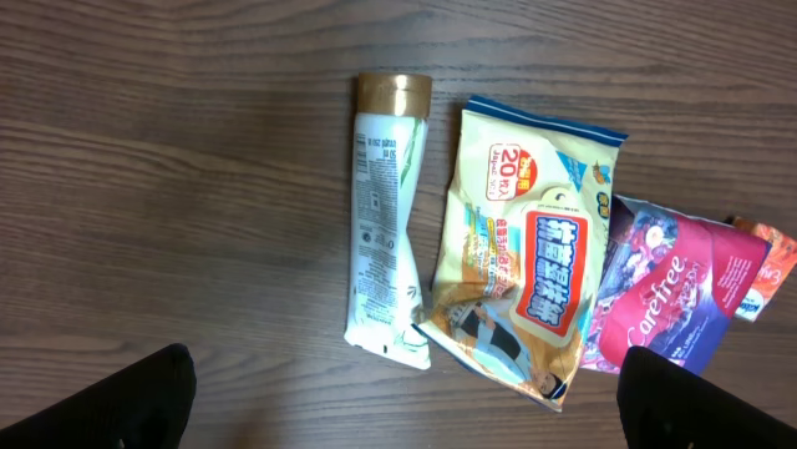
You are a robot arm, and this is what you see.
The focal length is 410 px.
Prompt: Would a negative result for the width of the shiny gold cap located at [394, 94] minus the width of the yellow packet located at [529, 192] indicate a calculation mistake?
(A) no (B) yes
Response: A

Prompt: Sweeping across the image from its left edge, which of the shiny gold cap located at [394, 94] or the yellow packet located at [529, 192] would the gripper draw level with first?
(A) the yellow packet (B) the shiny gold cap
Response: B

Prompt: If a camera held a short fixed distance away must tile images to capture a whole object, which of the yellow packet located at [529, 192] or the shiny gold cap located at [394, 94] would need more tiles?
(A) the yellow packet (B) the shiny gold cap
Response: A

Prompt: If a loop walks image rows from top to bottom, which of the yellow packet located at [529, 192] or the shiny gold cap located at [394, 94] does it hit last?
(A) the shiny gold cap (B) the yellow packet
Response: B

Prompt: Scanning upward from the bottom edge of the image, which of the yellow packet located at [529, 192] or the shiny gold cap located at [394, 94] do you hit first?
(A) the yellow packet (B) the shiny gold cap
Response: A

